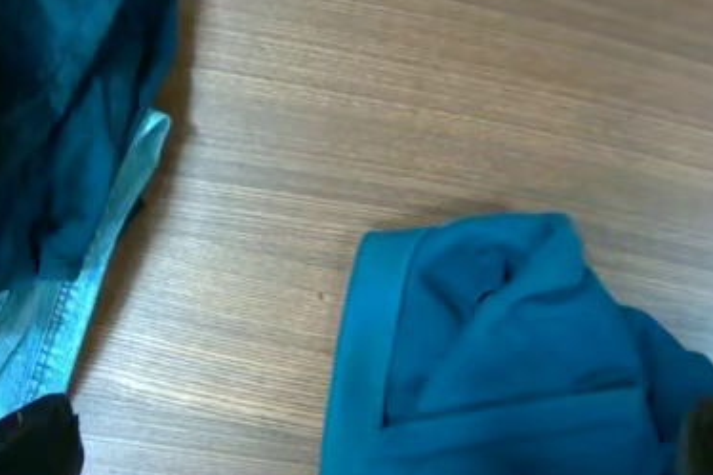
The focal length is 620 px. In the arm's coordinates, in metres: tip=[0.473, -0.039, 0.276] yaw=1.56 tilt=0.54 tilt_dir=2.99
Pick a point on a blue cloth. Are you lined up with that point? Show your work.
Blue cloth: at (517, 386)
Where the gripper would land: (339, 299)
Error right in the image ≈ 0.105 m
Error up in the image ≈ -0.048 m
Image right, in the arm's axes = (cos(yaw), sin(yaw)) = (cos(1.56), sin(1.56)) = (0.011, 1.000)
Image up, in the arm's axes = (-sin(yaw), cos(yaw)) = (-1.000, 0.011)
Move = error right × image right + error up × image up = 0.105 × (0.011, 1.000) + (-0.048) × (-1.000, 0.011) = (0.049, 0.104) m
New position = tip + move = (0.473, -0.039) + (0.049, 0.104) = (0.522, 0.065) m
Length of the move = √(0.049² + 0.104²) = 0.115 m
Lined up (within 0.02 m)? 0.115 ≥ 0.02, so no
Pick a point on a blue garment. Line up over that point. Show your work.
Blue garment: at (33, 319)
Where the gripper would land: (339, 299)
Error right in the image ≈ -0.168 m
Error up in the image ≈ -0.011 m
Image right, in the arm's axes = (cos(yaw), sin(yaw)) = (cos(1.56), sin(1.56)) = (0.011, 1.000)
Image up, in the arm's axes = (-sin(yaw), cos(yaw)) = (-1.000, 0.011)
Move = error right × image right + error up × image up = -0.168 × (0.011, 1.000) + (-0.011) × (-1.000, 0.011) = (0.009, -0.168) m
New position = tip + move = (0.473, -0.039) + (0.009, -0.168) = (0.482, -0.207) m
Length of the move = √(0.009² + (-0.168)²) = 0.168 m
Lined up before moving (within 0.02 m)? 0.168 ≥ 0.02, so no
